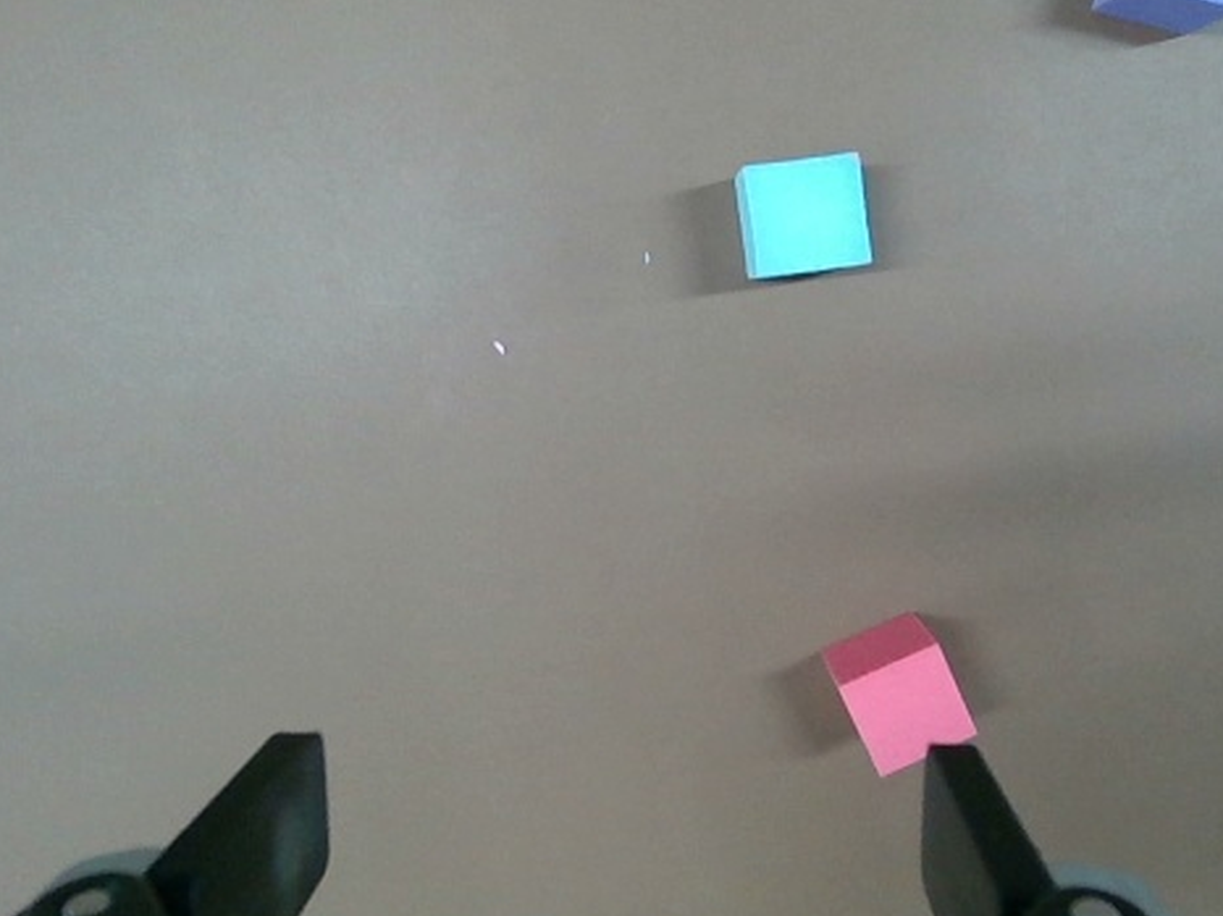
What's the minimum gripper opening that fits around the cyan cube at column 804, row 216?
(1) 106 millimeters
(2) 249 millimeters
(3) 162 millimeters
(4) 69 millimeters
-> 4
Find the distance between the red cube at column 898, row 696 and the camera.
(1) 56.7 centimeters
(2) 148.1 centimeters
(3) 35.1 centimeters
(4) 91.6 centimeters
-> 1
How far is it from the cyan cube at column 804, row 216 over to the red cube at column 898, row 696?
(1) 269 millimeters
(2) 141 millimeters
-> 1
